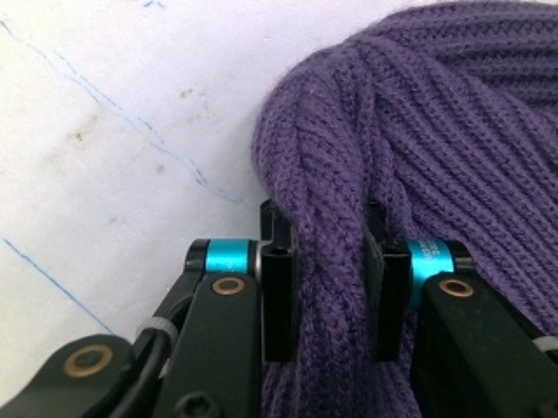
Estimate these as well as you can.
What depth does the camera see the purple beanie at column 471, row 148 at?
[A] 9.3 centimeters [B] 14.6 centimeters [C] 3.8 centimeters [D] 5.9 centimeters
A

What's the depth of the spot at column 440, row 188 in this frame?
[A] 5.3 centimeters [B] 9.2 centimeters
B

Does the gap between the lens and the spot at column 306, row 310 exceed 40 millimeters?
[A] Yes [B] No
A

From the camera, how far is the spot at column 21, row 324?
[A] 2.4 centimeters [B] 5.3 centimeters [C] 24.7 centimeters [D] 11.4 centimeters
D

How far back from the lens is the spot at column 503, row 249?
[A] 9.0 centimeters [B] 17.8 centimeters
A

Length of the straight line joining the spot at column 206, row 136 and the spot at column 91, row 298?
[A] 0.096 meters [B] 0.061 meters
B

